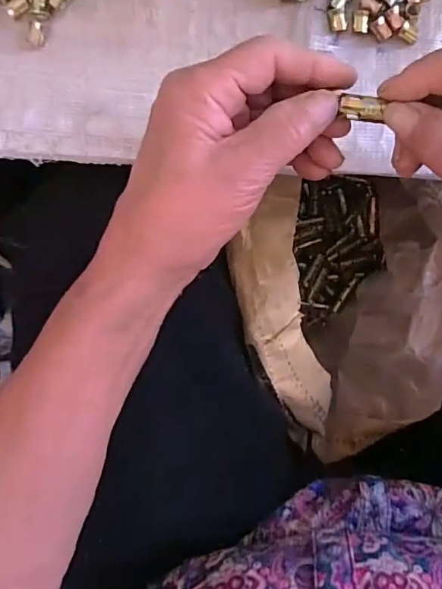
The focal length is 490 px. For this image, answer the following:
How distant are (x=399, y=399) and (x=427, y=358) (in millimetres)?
59

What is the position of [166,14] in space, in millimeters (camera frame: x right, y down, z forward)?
(-32, -170, 279)

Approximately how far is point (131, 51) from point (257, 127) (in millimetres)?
138

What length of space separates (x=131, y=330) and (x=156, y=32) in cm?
17.8

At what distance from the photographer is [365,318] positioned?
0.49m

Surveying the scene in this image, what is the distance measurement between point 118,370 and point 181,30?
19.6 cm

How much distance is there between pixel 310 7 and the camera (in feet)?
0.86

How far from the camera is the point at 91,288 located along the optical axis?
0.23 m

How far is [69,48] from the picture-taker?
288mm

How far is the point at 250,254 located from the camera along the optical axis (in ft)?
1.14

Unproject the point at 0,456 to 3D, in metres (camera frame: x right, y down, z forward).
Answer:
(-0.098, 0.071, 0.271)

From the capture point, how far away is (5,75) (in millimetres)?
291

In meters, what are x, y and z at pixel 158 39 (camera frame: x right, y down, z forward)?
(-0.036, -0.156, 0.284)

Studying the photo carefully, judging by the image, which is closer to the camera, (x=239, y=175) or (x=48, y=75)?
(x=239, y=175)

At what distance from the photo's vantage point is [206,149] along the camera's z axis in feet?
0.63

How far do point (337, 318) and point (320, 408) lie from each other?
145 millimetres

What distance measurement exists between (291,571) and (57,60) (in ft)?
1.02

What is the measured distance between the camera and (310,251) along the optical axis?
20.60 inches

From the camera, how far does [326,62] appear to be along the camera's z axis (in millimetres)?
196
